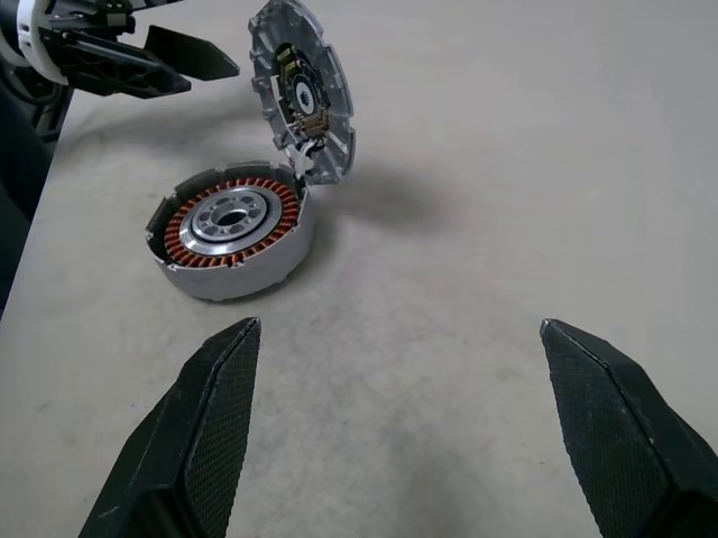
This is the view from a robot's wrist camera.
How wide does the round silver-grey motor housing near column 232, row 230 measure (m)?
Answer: About 0.077 m across.
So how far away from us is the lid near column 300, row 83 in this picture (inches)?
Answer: Close to 7.9 in.
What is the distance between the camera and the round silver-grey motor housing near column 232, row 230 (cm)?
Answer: It's 21.3 cm away.
